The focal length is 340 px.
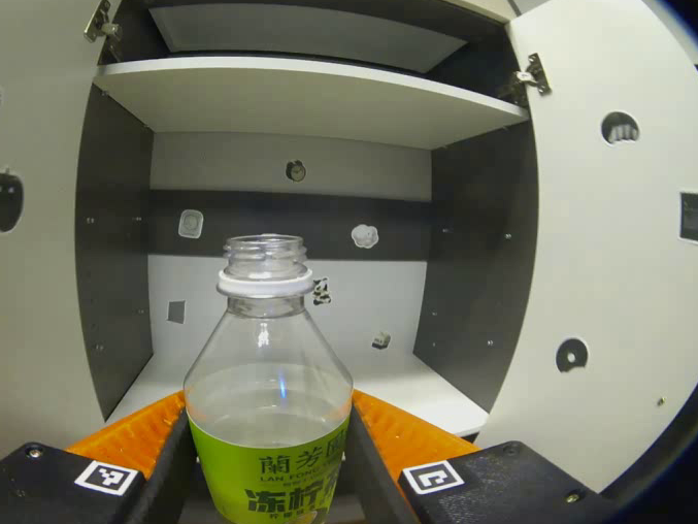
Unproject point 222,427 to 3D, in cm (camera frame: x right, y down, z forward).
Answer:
(-3.8, 6.4, 9.1)

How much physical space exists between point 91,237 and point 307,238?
0.333 metres

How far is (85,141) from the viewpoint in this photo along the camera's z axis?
0.695 ft

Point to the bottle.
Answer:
(267, 385)

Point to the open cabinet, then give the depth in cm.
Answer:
(305, 91), 31.0 cm

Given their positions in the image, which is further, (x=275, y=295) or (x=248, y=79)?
(x=248, y=79)

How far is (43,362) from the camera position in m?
0.145

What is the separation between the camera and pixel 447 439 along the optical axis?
0.100 m

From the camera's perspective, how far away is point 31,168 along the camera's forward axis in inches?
4.99

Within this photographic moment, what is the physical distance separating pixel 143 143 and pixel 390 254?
45.3 centimetres

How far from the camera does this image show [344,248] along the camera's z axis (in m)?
0.551

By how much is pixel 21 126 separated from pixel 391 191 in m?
0.534

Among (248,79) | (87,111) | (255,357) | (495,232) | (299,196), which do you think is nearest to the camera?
(255,357)

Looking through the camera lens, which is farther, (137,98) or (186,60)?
(137,98)

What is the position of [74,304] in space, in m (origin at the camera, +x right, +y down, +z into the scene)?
(-0.219, 0.045, 0.198)

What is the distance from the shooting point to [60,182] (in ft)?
0.546

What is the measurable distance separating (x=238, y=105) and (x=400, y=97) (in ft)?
0.640

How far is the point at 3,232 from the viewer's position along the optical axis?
10.8cm

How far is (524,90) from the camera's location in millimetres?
312
